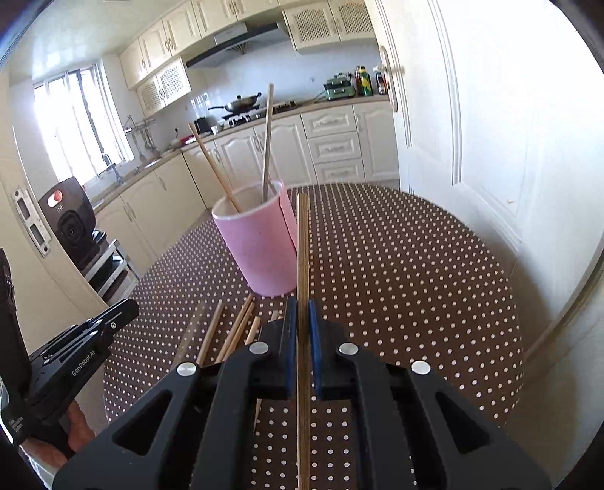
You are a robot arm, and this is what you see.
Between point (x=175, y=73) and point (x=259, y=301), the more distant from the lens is point (x=175, y=73).
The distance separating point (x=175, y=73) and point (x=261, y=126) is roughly 1.17 metres.
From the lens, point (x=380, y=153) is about 1.61 metres away.
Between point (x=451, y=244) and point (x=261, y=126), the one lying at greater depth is point (x=261, y=126).
